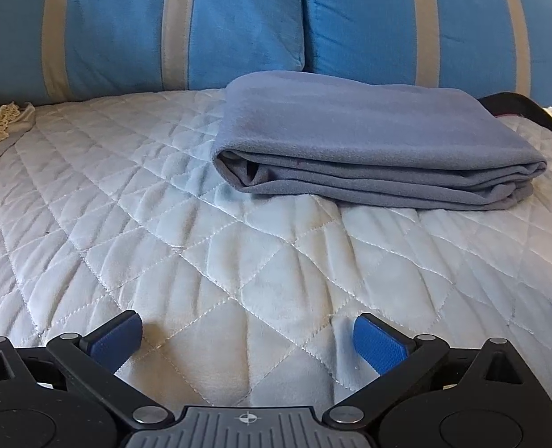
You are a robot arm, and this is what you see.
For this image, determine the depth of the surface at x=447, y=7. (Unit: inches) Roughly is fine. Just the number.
16
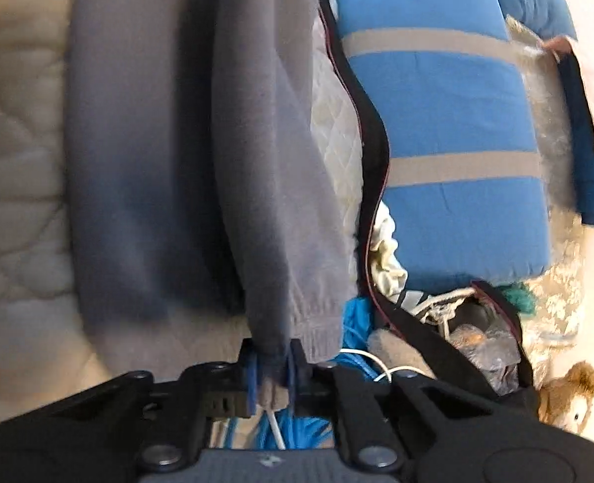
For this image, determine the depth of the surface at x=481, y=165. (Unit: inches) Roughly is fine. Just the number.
20
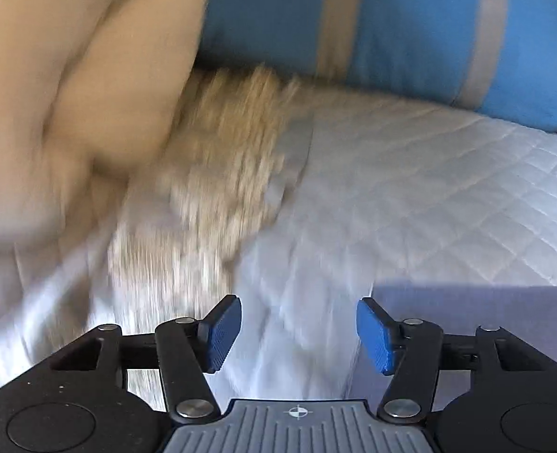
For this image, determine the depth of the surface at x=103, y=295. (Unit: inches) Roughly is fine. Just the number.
8
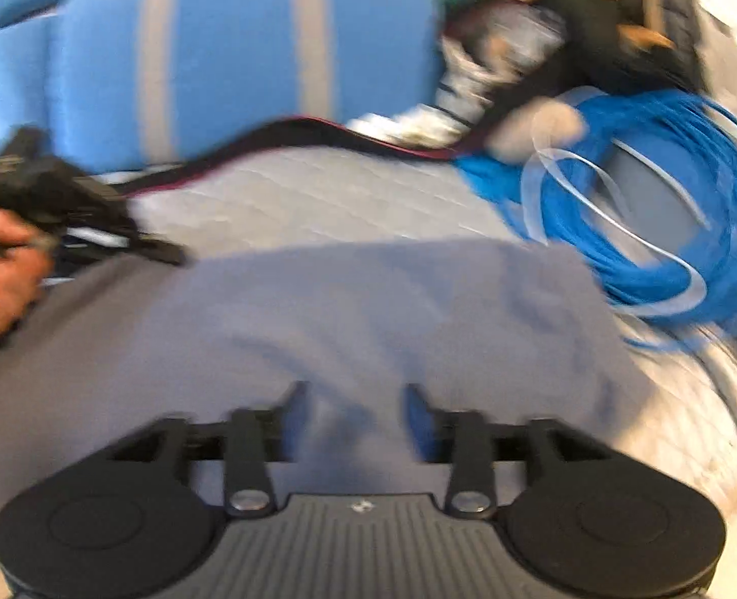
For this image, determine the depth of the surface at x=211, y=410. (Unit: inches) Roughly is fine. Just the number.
7
